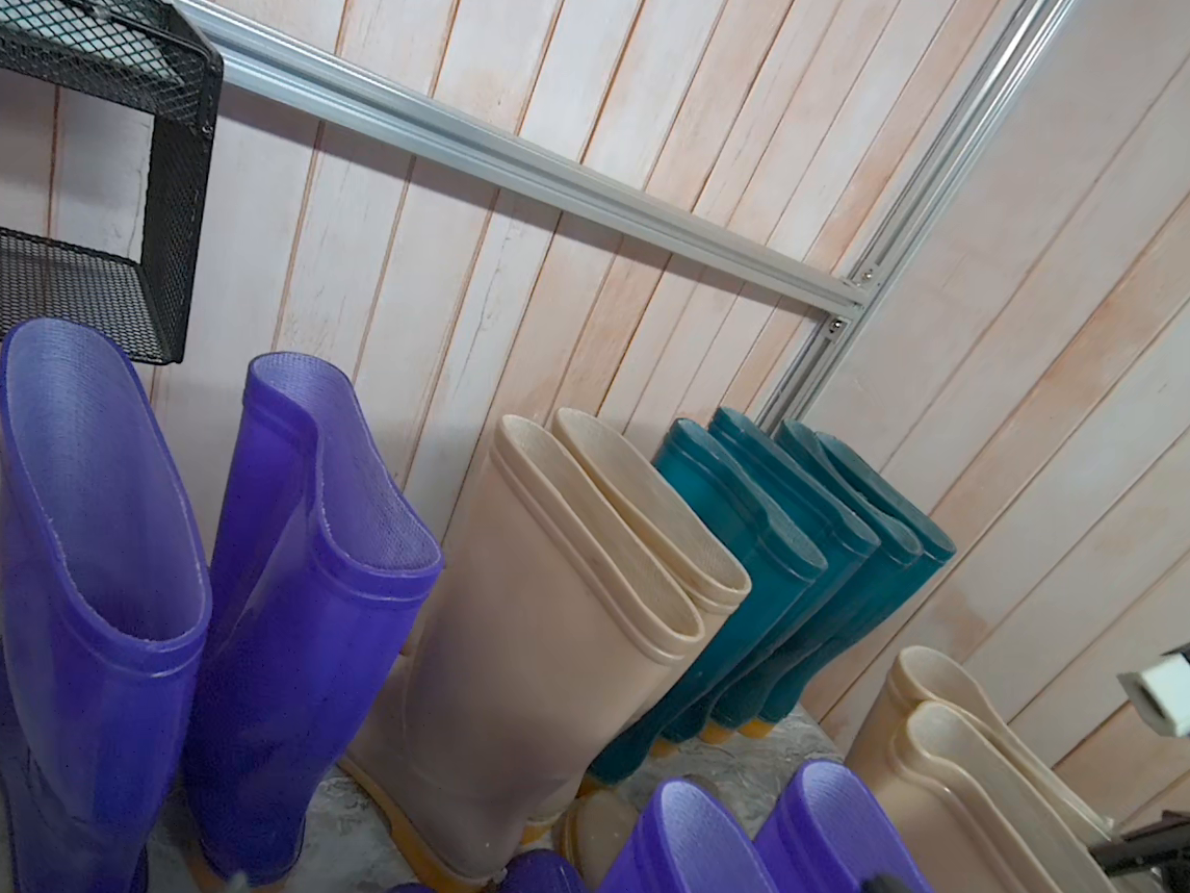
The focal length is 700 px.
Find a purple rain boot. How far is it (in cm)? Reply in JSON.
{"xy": [331, 560], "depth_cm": 26.3}
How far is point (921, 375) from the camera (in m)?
0.783
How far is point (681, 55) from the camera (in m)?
0.552
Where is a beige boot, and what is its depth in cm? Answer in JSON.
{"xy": [560, 616], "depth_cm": 35.1}
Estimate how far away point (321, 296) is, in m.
0.520
